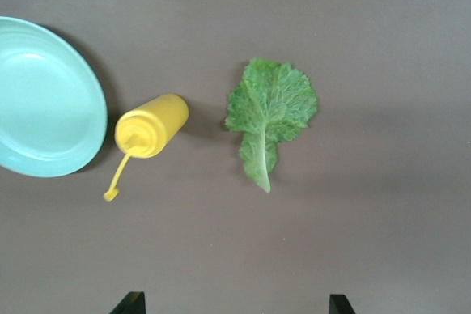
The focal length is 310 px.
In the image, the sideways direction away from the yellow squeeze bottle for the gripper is right.
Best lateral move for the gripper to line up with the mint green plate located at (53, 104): left.
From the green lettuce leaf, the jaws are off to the left as seen in the photo.
